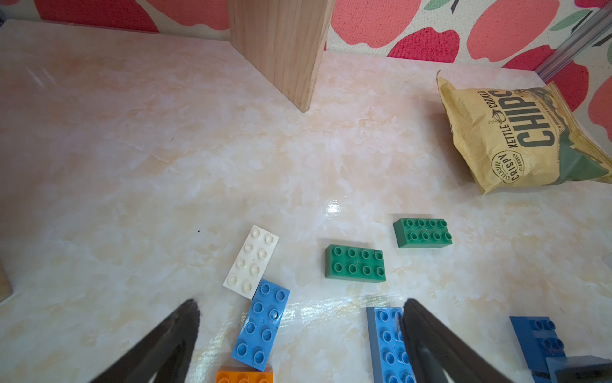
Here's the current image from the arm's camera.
The photo places point column 95, row 130 at a depth of 28.0 centimeters.
In camera coordinates, point column 332, row 268 has a depth of 23.1 centimeters.
Point column 128, row 316 has a depth from the camera of 20.0 centimeters.
Weighing point column 238, row 152 against point column 146, row 360 for camera distance, the nearer is point column 146, row 360.
In this image, the depth of point column 309, row 202 is roughly 28.5 centimeters.
